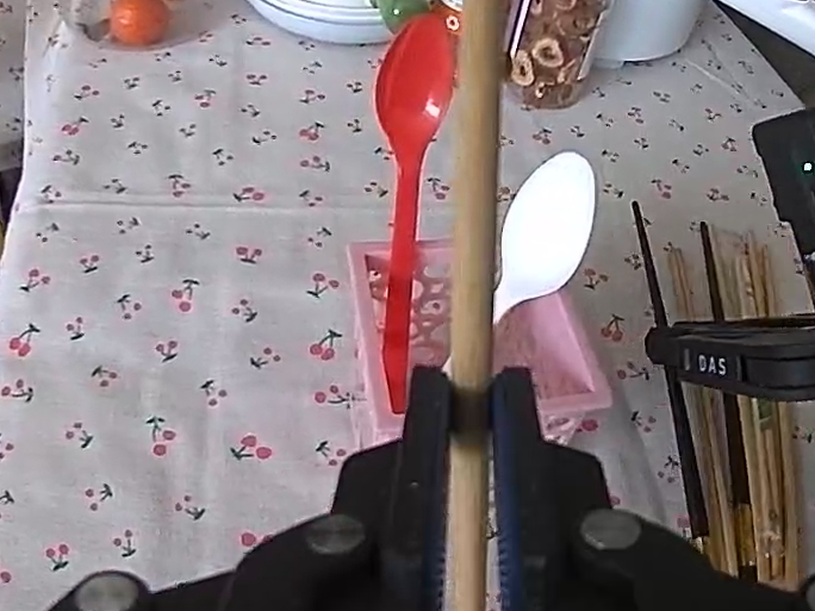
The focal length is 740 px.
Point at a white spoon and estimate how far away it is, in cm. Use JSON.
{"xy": [549, 216], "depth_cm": 25.1}
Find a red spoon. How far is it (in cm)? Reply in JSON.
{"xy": [417, 70], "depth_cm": 23.8}
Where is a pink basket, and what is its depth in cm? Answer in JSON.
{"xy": [543, 335], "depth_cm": 26.5}
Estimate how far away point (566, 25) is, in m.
0.458
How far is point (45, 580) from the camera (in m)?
0.225
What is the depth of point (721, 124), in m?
0.538
